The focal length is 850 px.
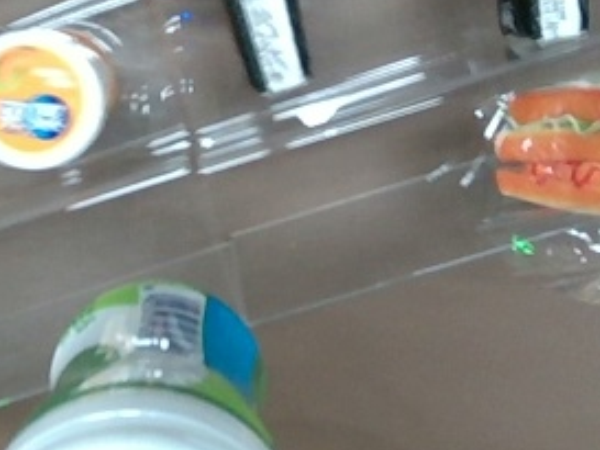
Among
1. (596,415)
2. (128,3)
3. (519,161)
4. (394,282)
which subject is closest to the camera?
(519,161)

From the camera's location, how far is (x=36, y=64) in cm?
32.0

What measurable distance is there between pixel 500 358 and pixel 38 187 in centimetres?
30.9

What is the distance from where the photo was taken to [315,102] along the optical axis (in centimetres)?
50.4

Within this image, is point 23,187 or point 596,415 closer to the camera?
point 23,187

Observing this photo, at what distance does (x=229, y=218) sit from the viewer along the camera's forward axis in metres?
0.52

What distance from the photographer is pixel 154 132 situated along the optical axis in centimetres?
49.8

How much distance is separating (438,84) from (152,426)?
1.355 feet

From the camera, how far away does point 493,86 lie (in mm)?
365

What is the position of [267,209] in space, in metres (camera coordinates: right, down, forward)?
(-0.021, -0.009, 0.517)

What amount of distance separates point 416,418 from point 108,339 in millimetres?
415

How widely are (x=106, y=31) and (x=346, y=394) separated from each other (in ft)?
0.89

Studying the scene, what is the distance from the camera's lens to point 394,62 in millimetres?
505

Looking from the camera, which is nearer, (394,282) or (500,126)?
(500,126)

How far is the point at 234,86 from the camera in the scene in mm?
497

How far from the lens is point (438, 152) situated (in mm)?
520

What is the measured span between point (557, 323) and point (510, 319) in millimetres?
30

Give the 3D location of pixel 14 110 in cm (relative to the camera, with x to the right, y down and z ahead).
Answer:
(-11.2, -4.5, 32.3)

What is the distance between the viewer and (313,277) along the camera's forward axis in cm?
53.1

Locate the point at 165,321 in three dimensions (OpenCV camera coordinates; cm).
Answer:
(-2.9, 2.0, 17.7)

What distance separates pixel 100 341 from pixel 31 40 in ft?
0.59

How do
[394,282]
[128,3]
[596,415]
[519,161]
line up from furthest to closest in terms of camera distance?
[596,415] > [394,282] > [128,3] > [519,161]

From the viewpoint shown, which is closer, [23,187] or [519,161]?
[519,161]
